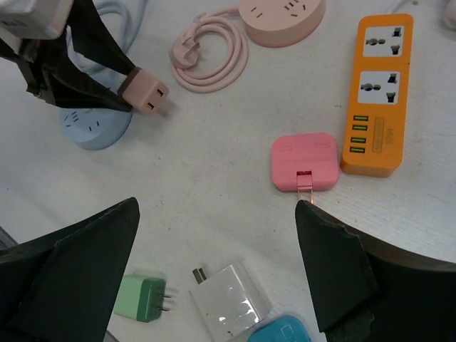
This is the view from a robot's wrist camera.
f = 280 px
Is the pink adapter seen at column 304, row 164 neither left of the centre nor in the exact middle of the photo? yes
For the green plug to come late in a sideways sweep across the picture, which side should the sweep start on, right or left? right
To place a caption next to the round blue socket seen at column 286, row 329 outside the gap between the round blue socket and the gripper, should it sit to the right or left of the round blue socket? right
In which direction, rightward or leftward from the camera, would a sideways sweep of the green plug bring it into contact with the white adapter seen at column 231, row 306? rightward
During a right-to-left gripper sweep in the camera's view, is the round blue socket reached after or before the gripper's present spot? before
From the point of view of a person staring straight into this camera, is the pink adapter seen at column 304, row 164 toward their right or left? left
